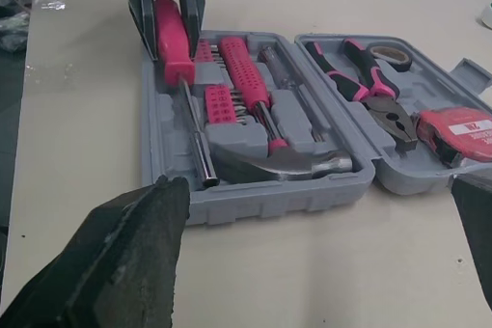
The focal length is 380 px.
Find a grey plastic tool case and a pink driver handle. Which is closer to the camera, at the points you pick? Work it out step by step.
Grey plastic tool case: pixel (415, 171), depth ≈ 21.2 cm
Pink driver handle: pixel (173, 40), depth ≈ 25.2 cm
Comparison: 21.2 < 25.2
Closer to the camera: grey plastic tool case
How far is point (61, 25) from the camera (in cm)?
33.0
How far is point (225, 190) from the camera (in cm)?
17.6
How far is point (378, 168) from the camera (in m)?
0.220
